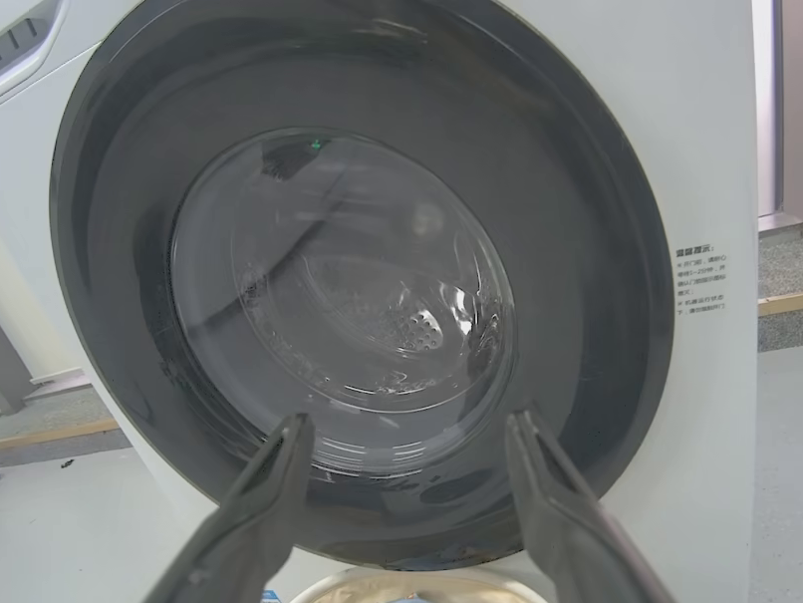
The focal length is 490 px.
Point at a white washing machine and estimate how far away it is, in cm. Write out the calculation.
Location: (383, 209)
Edge pixels: (58, 328), (755, 328)
Apparent size = 755 - 58 = 697 px
Physical size ≈ 59.5 cm
Distance = focal length * physical size / apparent size = 490 * 59.5 / 697 = 41.8 cm
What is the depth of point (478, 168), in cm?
30.6
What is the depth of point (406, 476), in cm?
46.2
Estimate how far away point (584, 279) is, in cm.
31.4
